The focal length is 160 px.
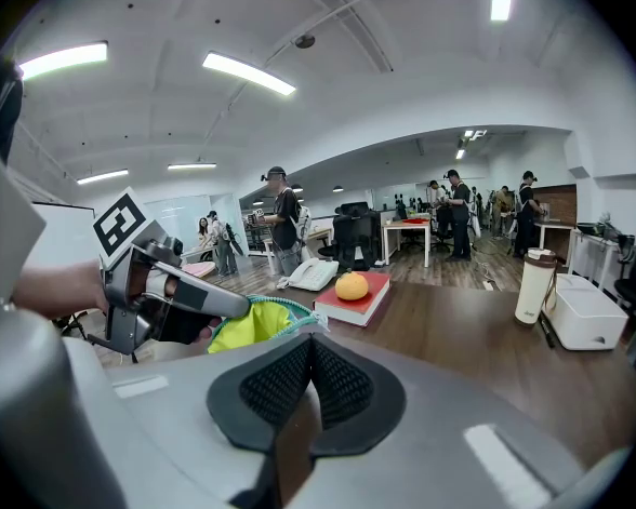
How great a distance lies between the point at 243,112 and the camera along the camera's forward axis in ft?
8.631

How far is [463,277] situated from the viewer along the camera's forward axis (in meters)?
1.888

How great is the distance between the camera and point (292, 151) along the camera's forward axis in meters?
3.293

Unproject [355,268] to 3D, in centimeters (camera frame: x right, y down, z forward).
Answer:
(45.2, 17.0, 194.2)

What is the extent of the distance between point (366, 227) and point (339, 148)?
1843mm

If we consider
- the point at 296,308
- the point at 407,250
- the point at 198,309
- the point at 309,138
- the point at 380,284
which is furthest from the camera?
the point at 407,250

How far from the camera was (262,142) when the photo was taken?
3614 millimetres

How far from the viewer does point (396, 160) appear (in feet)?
15.251

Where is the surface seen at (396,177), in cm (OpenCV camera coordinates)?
(261.0, -255.8, 485.1)

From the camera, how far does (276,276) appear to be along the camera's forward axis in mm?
3232

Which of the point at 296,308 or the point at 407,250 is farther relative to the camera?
the point at 407,250

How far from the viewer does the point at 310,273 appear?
74.7 centimetres

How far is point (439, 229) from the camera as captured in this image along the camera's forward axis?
2.903 metres

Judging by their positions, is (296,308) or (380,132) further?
(380,132)

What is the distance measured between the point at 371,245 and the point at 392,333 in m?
1.734

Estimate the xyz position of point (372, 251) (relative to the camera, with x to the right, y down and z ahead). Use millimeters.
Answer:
(696, -42, 2020)

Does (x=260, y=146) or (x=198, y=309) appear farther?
(x=260, y=146)

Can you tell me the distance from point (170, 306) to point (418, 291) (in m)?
0.662

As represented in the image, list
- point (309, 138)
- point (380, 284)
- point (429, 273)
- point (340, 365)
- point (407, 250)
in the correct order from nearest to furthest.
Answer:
point (340, 365) → point (380, 284) → point (429, 273) → point (309, 138) → point (407, 250)

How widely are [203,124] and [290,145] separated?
206.9cm

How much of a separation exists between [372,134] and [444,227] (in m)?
2.257

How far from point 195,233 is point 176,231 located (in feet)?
1.704

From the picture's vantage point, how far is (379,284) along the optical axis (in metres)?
0.530
